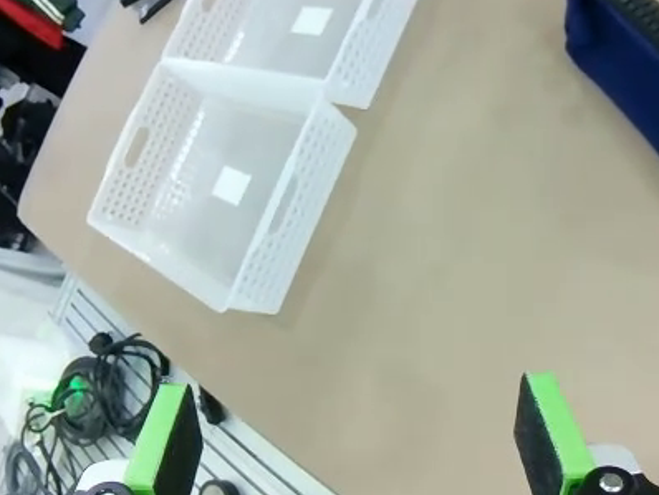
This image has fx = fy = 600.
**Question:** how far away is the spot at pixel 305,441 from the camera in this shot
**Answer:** about 506 mm

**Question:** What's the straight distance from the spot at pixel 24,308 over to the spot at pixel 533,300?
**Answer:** about 1979 mm

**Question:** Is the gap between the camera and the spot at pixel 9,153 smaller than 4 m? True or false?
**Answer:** true

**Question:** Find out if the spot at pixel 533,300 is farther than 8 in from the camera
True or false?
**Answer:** true

